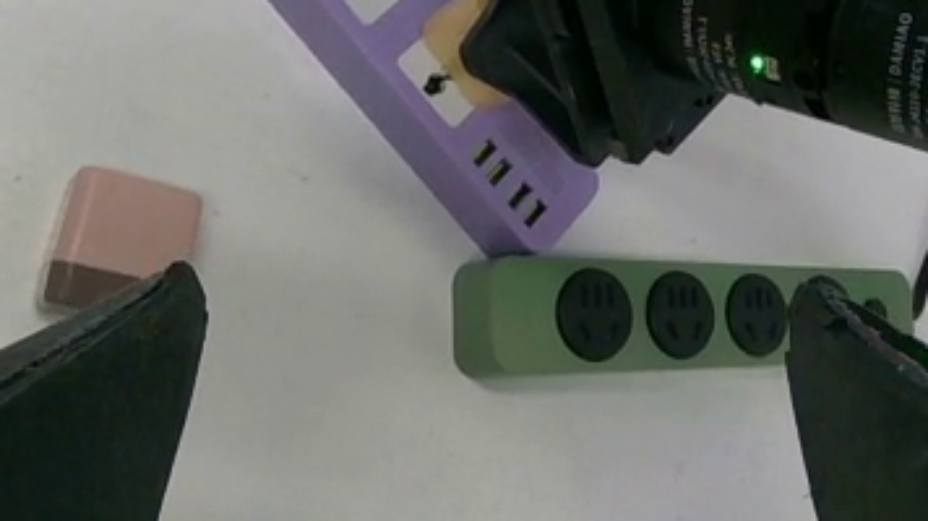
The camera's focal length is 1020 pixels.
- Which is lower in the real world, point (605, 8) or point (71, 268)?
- The one that's lower is point (71, 268).
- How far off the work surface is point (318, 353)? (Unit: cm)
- Relative to the work surface, the height of point (318, 353) is 0.0cm.
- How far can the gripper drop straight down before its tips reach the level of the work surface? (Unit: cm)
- The fingertips are 23.2cm off the work surface.
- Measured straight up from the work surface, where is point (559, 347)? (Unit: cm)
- Relative to the work surface, the height of point (559, 347) is 2.9cm.
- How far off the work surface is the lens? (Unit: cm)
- The lens's height over the work surface is 36.1cm.
